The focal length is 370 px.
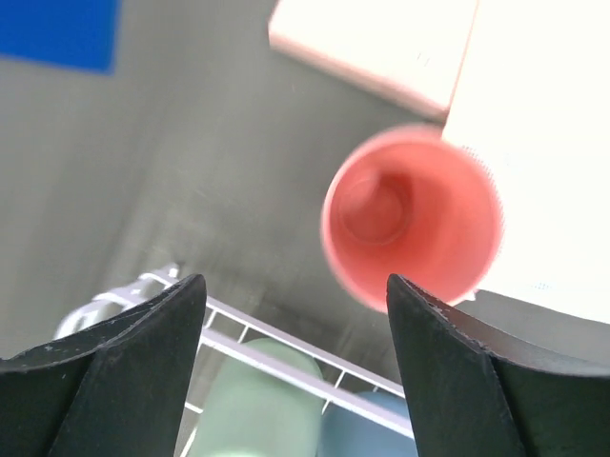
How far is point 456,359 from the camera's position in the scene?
0.083 meters

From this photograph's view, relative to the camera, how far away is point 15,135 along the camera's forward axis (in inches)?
12.12

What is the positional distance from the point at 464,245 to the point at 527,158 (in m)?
0.125

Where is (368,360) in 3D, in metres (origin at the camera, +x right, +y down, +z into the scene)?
(0.054, 0.109, 0.317)

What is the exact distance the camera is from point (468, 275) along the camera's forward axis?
0.602 feet

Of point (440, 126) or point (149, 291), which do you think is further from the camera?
point (149, 291)

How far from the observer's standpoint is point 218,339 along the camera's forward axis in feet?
0.698

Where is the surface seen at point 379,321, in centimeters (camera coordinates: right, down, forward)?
(6.3, 7.5, 31.3)

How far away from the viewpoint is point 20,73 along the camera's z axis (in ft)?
0.991

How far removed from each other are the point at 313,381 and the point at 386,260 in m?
0.098

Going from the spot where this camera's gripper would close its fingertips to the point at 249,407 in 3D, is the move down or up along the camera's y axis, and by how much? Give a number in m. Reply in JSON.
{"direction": "down", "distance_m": 0.072}

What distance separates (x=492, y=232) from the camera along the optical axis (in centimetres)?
17.9

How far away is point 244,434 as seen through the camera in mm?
178

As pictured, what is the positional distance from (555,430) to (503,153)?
25.5 centimetres

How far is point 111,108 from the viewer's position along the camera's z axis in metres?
0.302

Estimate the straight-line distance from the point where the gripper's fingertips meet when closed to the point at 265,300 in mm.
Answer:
172

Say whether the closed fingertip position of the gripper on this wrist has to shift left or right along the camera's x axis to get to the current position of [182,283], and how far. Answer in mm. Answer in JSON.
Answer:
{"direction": "left", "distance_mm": 39}

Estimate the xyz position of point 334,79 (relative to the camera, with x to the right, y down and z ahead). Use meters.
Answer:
(0.023, -0.120, 0.293)

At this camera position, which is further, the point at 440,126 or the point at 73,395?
the point at 440,126

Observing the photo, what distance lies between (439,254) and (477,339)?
0.135 meters

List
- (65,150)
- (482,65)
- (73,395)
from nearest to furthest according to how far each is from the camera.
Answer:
(73,395)
(482,65)
(65,150)

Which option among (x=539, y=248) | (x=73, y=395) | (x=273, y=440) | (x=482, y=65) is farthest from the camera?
(x=539, y=248)

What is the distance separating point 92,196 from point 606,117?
402mm

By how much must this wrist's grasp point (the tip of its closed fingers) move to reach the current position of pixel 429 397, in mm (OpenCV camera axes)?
(37, 25, -49)

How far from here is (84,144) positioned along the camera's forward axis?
0.306m

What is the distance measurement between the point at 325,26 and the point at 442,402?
25.8 centimetres

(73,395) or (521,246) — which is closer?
(73,395)
